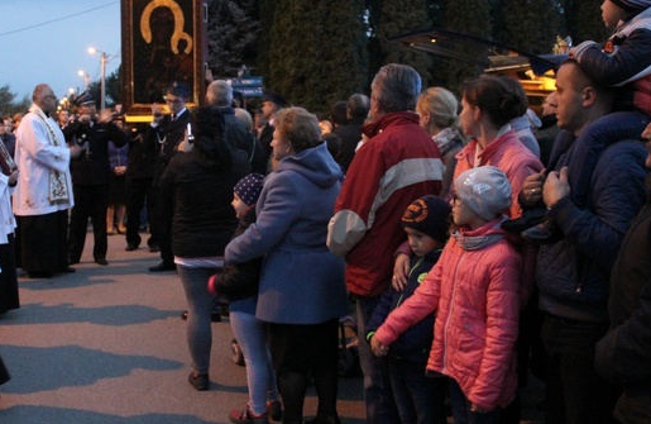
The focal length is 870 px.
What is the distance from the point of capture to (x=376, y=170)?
15.2ft

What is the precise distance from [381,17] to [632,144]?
86.7 feet

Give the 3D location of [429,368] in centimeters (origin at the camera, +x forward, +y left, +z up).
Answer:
(409, -48, -73)

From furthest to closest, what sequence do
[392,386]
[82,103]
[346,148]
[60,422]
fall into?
[82,103], [346,148], [60,422], [392,386]

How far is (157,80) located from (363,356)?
8.43 m

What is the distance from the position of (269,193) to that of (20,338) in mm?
3772

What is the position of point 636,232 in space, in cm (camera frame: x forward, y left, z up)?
(305, -106, -7)

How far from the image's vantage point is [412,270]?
14.5 ft

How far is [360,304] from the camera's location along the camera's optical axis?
4.86 metres

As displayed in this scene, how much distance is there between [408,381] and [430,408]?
0.53ft

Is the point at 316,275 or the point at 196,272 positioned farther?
the point at 196,272

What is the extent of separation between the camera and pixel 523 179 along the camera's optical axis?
4.19 meters

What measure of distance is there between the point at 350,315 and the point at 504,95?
3.14 metres

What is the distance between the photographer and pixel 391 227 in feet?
15.4

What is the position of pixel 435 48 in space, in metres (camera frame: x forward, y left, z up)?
(10.22, -1.26, 1.87)

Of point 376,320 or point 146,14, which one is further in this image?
point 146,14

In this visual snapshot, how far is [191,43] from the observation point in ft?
39.7

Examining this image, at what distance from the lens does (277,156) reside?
5356 millimetres

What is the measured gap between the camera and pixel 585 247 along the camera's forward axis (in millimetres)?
3417

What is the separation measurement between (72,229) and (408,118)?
8.06 m

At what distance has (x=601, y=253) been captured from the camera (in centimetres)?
340

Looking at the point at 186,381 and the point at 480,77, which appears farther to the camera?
the point at 186,381

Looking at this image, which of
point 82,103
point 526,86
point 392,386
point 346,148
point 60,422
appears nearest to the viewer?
point 392,386
